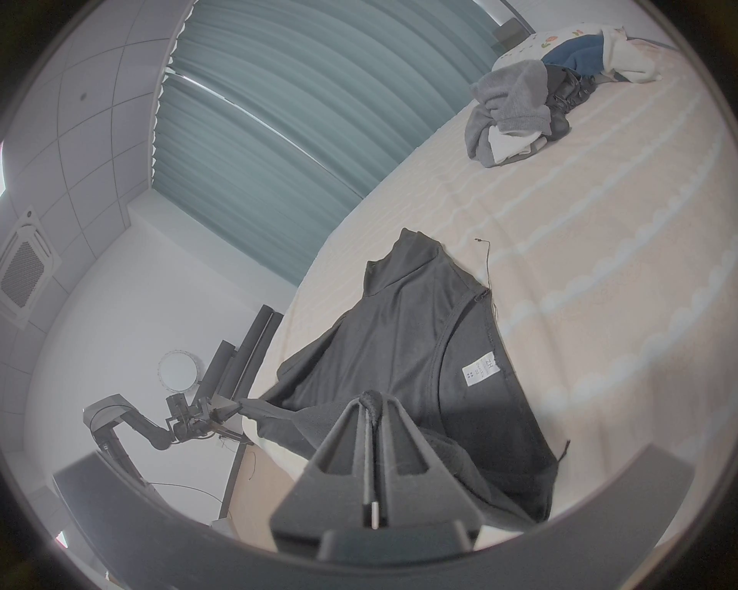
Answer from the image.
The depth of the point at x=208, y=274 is 2.041 meters.
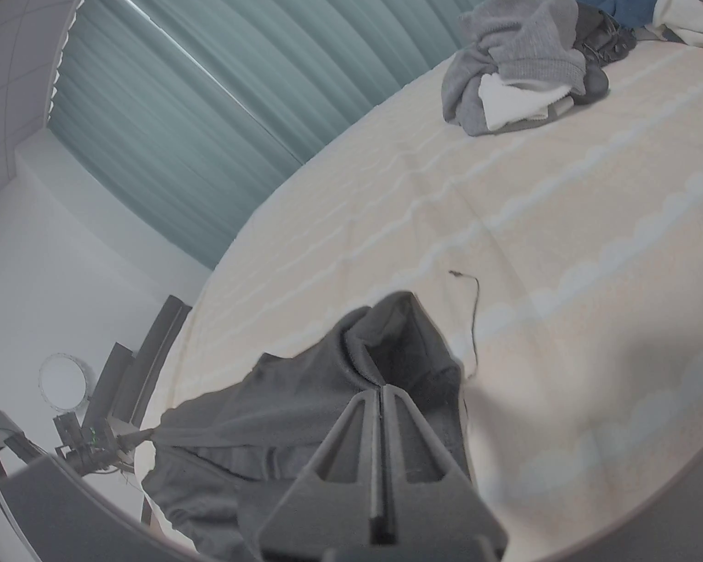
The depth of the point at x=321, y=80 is 1.091 meters.
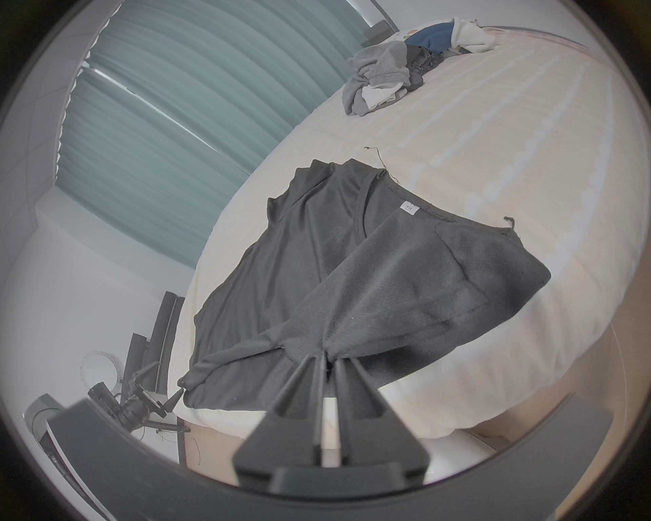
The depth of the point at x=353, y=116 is 0.388 meters.
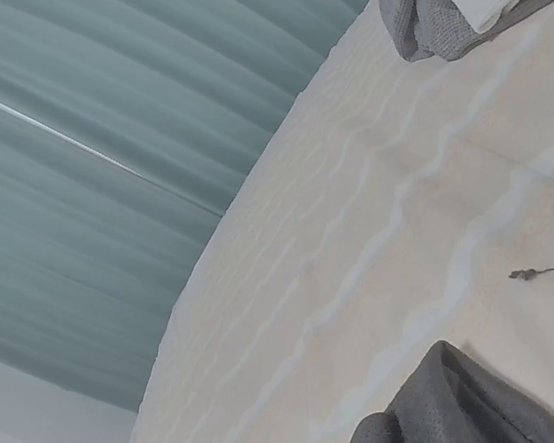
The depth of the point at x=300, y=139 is 0.645 meters.
